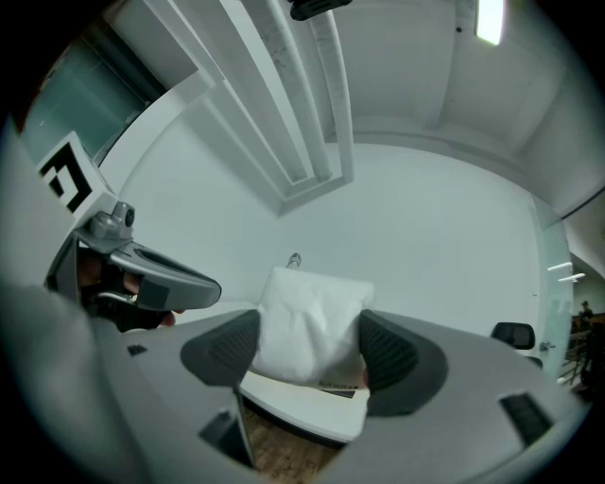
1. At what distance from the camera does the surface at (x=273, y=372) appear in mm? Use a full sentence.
From the viewpoint of this photo, the surface at (x=273, y=372) is 77 millimetres away.
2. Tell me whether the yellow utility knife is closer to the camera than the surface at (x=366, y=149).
I can't see the yellow utility knife here.
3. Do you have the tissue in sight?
Yes
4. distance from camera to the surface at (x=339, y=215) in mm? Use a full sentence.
The range from the camera to the surface at (x=339, y=215) is 994 millimetres.
